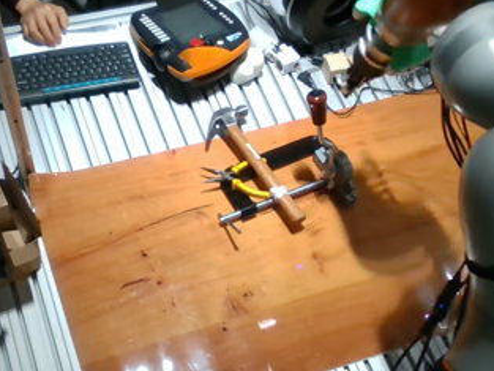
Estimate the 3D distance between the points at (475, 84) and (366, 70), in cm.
39.6
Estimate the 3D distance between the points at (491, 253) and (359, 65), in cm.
56.3
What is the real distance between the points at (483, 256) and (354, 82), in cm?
60.1
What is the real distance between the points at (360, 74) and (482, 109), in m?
0.434
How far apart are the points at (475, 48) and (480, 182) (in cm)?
20.7
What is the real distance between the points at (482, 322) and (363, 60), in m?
0.572
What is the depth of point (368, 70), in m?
1.288
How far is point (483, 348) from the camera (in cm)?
92.5
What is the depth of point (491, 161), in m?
0.817
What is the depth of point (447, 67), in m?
0.952
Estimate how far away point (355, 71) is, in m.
1.313
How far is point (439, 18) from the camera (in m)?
1.083
